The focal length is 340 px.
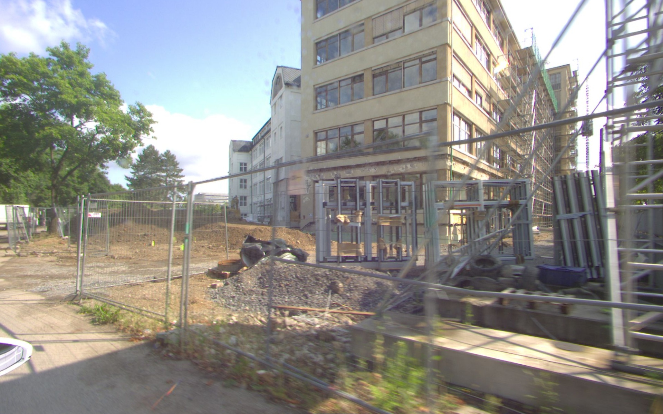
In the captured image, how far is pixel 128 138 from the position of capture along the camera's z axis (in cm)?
2126

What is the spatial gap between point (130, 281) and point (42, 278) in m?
3.38

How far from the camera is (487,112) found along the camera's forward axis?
3.16 m

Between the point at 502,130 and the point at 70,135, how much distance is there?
2378cm

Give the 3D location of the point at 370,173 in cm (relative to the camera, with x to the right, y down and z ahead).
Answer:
(296, -291, 2582)

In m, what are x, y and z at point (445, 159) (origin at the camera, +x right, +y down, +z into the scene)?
(7.62, -3.48, 22.80)

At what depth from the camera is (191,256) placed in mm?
14479

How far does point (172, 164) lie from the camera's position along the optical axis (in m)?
79.9

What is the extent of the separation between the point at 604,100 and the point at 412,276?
7.26 m

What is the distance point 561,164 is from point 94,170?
70578mm

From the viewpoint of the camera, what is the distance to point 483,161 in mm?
31894

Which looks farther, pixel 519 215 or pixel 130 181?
pixel 130 181

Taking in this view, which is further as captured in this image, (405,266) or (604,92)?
(405,266)

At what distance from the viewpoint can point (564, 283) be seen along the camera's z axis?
18.8 feet

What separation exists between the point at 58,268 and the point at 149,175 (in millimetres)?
74310

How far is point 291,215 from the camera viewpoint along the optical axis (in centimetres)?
4239

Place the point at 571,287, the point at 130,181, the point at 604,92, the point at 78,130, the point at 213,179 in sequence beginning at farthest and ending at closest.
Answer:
the point at 130,181 → the point at 78,130 → the point at 571,287 → the point at 213,179 → the point at 604,92

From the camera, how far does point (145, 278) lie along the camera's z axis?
912cm

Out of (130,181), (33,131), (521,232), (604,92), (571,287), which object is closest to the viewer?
(604,92)

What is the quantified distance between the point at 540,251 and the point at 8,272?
73.5 feet

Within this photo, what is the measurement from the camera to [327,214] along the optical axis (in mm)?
8988

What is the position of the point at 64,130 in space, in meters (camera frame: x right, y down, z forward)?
(-15.10, -4.49, 19.10)

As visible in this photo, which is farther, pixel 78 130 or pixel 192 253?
pixel 78 130
